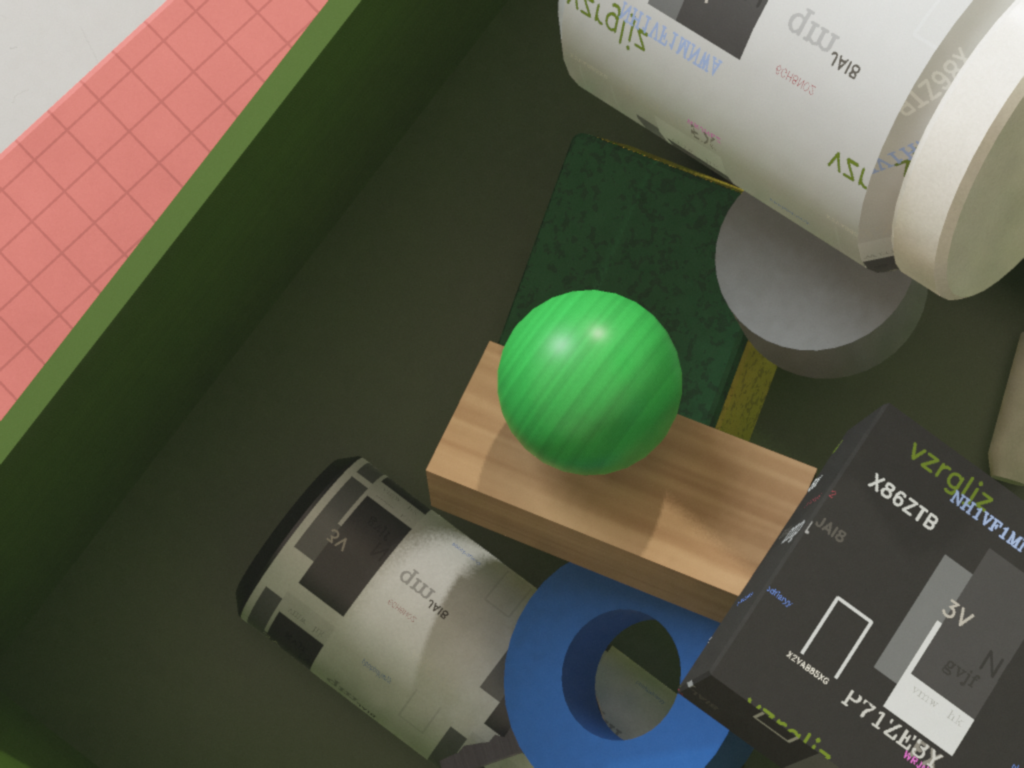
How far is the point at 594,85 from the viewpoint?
0.672 m

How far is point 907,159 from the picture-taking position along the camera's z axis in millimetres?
619

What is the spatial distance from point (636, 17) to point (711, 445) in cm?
10.6

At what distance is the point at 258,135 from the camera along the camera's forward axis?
0.637 meters

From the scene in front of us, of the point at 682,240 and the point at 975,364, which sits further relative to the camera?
the point at 975,364

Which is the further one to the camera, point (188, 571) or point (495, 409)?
point (188, 571)

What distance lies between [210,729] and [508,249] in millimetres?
155

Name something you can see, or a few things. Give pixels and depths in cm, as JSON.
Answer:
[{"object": "block", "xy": [631, 516], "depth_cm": 67.7}]

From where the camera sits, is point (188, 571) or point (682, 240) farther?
point (188, 571)

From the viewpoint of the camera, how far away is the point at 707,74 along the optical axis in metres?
0.638

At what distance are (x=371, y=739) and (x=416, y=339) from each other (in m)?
0.111

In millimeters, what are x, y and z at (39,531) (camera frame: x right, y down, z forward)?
(-117, 37, 716)

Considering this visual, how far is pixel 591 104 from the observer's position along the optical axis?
2.646 ft

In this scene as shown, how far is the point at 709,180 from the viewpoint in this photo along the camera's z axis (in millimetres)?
744

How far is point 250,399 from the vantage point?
0.796m

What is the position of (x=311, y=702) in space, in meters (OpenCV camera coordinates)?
(-0.055, 0.087, 0.786)

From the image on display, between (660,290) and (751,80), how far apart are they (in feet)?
0.387

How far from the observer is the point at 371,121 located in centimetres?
74.7
